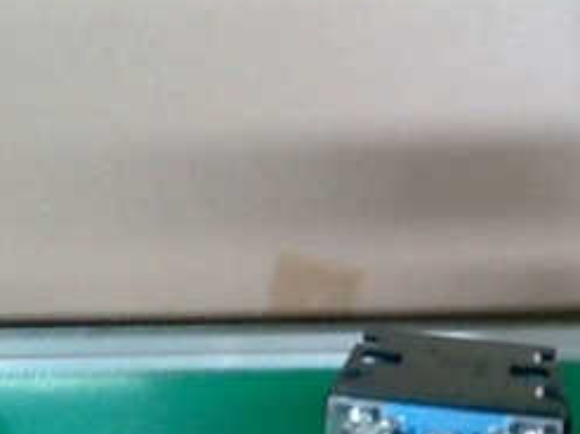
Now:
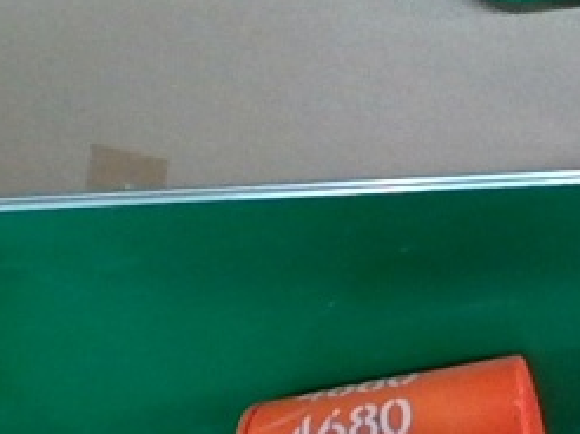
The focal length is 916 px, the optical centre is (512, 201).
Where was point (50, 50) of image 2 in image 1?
[241, 151]
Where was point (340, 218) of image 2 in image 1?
out of view
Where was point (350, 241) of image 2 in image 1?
out of view
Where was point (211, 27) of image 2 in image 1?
[418, 129]
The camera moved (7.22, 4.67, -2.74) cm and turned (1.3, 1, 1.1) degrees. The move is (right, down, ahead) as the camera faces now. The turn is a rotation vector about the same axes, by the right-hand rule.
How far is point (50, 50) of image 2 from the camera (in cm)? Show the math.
Same point in image 1: (241, 151)
Lens distortion: small
Corrected for the turn = (241, 151) rotated by (-1.3, -1, -1.1) degrees = (223, 177)
Parallax in x = 223 - 50 = 173 px
Pixels from centre = 223 - 512 = -289 px
Depth = (focal length * move right - pixels from centre * move ahead) / parallax = (916 * 7.22 - (-289) * (-2.74)) / 173 = (6613.52 - 791.86) / 173 = 5821.66 / 173 = 33.7 cm
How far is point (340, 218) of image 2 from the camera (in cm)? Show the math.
Same point in image 1: out of view, so can't triangulate
Estimated depth ~ 26.6 cm
